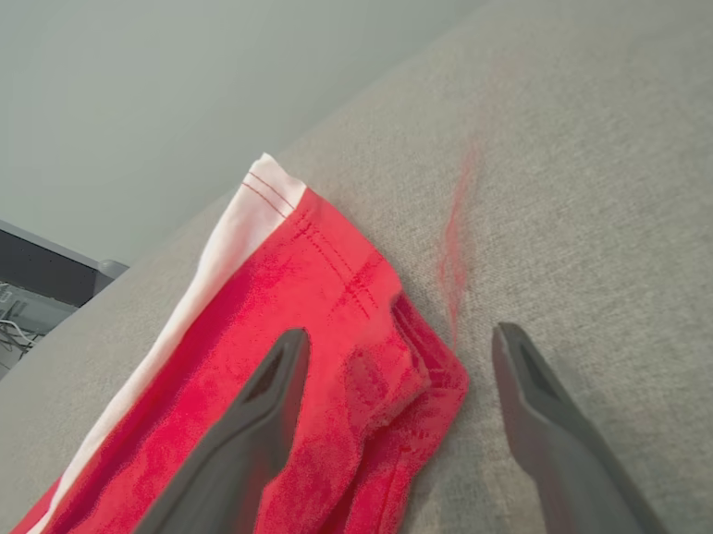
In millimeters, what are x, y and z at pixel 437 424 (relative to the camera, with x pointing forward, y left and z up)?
(131, -24, -47)

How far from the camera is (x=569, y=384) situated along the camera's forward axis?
11.8 centimetres

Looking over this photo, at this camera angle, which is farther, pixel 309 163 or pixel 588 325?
pixel 309 163

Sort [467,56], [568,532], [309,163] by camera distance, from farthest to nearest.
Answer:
[309,163]
[467,56]
[568,532]

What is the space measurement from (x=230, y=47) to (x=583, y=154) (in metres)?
0.491

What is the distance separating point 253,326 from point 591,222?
5.39 inches

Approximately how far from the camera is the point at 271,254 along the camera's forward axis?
0.205m

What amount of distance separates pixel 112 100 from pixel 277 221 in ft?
1.645

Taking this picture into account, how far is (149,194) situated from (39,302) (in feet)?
2.490

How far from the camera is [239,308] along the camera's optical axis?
0.206 m

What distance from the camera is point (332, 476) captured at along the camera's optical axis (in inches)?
5.31

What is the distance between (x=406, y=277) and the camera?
0.586ft

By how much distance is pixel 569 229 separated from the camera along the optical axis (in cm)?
14.0

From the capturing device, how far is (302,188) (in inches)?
8.19

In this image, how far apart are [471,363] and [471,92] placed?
0.132m

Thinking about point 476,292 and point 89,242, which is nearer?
point 476,292

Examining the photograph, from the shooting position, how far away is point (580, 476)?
0.065 metres

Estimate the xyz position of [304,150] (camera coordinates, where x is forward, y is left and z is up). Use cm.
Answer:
(29.7, 3.2, 7.3)

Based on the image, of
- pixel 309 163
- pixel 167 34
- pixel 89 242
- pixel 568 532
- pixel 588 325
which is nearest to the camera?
pixel 568 532

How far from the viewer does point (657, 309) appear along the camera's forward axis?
111 millimetres

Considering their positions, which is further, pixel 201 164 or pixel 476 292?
pixel 201 164

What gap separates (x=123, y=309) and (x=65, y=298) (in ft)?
3.635

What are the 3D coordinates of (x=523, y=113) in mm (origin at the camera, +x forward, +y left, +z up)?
(179, -66, 61)
